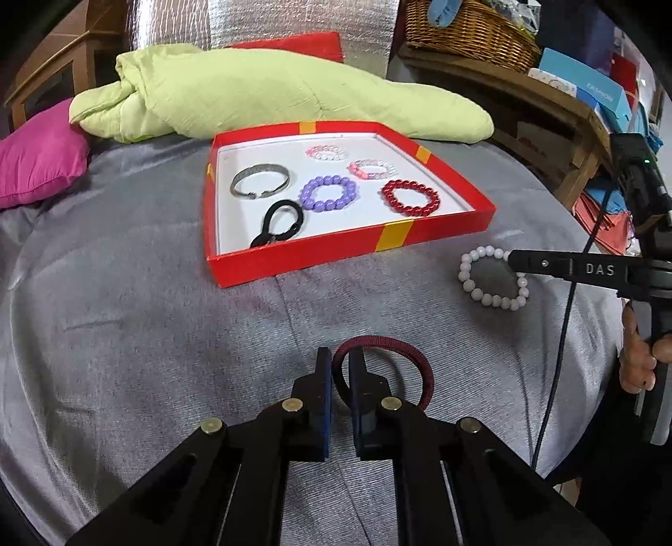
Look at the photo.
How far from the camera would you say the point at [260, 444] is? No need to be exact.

Around 61 millimetres.

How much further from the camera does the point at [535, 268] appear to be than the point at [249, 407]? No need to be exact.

35 millimetres farther.

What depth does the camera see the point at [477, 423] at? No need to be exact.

Roughly 65 millimetres.

